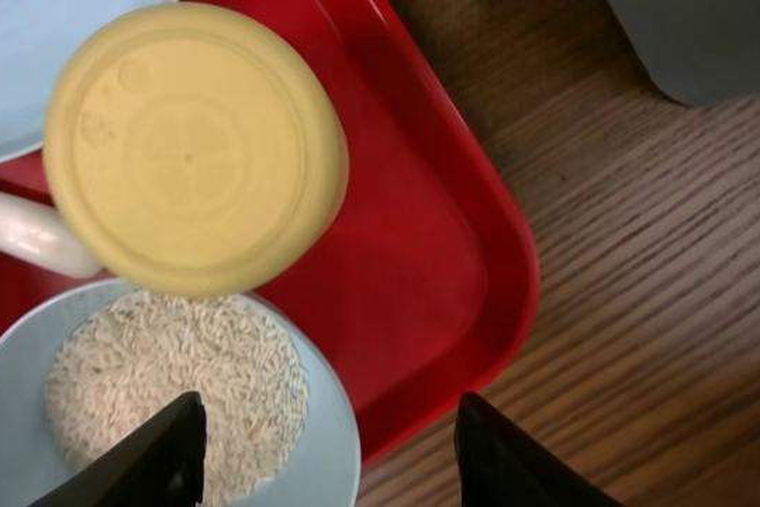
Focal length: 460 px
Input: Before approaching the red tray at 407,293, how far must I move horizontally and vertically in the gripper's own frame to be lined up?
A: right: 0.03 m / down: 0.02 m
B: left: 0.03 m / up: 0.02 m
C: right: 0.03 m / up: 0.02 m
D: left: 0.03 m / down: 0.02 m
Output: A
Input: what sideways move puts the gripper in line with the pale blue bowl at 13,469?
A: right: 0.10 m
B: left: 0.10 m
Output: B
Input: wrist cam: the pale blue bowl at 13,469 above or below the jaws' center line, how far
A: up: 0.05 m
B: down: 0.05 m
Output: B
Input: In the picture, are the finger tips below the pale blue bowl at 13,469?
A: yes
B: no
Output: B
